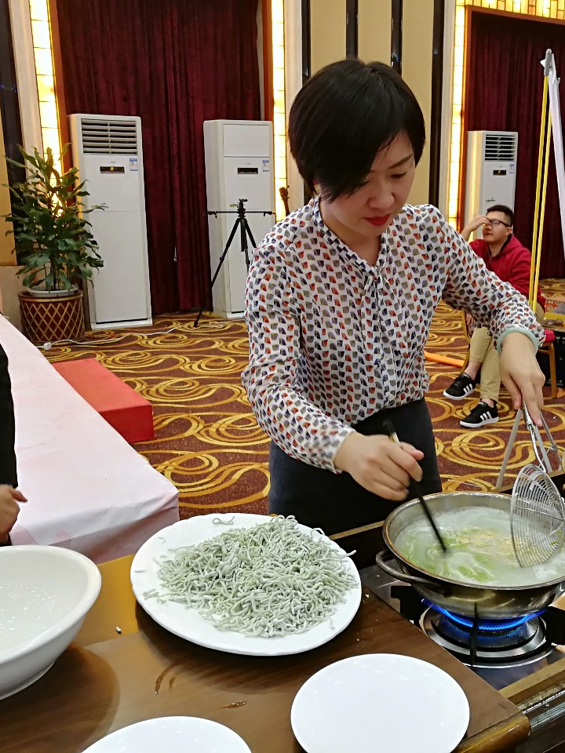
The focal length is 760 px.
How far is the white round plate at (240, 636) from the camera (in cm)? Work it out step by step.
Opposite edges: (131, 568), (360, 601)
Physical size: about 26.7 cm
Size in pixels = sqrt((360 - 131)^2 + (601 - 568)^2) = 231 px
Depth = focal length * physical size / size in pixels = 760 * 26.7 / 231 = 87.8 cm
